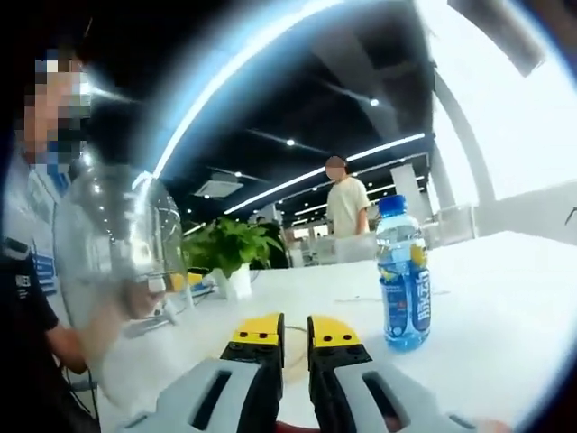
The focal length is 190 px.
> Can you tell me whether the surface at column 358, row 83 or the surface at column 261, row 353 is closer to the camera?
The surface at column 261, row 353
> What depth would a depth sensor at the camera report for the surface at column 212, row 188?
4.15 meters
> Let me know the depth of the surface at column 328, row 341.
0.08 meters
> Check if the surface at column 181, row 167 is closer to camera than the surface at column 420, row 207. Answer yes or no.
Yes
> Estimate the camera's range to the surface at column 369, row 88.
2.25 meters
